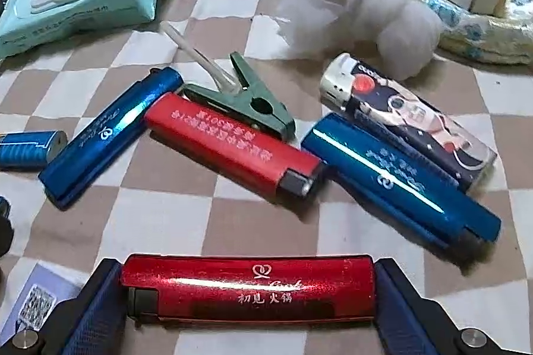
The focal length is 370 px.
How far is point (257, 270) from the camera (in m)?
0.107
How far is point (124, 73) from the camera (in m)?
0.186
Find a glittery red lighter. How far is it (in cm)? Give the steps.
Position in the image: (248, 287)
Edges: (247, 325), (248, 257)
Size in pixels = √((248 − 247)² + (325 − 257)²) = 68 px
Physical size ≈ 2.1 cm
Depth = focal length × physical size ÷ size in pixels = 370 × 2.1 ÷ 68 = 11.4 cm
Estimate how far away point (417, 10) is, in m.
0.137
